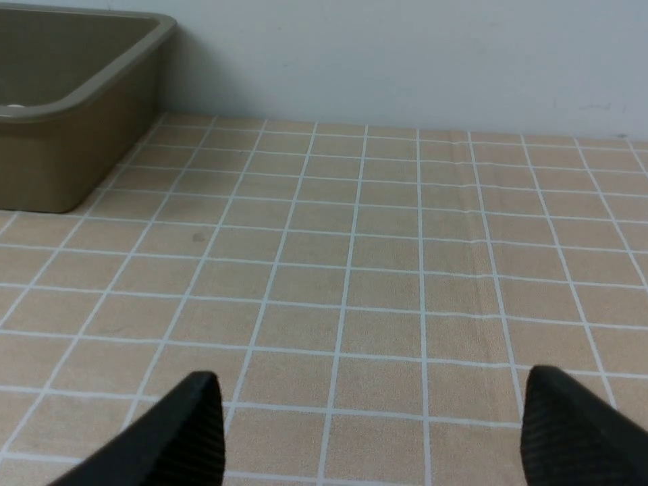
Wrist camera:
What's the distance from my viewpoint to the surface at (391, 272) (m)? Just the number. 0.399
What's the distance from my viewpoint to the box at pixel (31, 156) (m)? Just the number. 0.414
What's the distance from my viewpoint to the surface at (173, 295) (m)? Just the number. 0.380
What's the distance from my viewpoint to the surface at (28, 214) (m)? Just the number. 0.456
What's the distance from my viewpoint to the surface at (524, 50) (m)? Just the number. 0.536
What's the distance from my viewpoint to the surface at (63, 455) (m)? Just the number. 0.286
